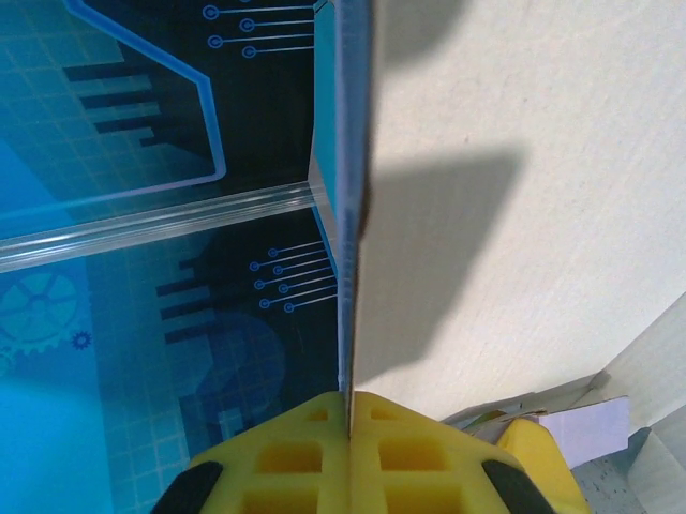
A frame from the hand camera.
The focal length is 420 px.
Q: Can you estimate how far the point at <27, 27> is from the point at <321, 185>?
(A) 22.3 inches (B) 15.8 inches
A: (B)
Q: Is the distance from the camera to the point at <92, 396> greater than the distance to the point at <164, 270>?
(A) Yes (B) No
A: (B)
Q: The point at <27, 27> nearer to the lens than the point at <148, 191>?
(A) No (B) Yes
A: (B)
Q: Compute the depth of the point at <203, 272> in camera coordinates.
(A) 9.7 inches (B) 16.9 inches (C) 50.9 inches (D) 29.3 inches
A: (D)
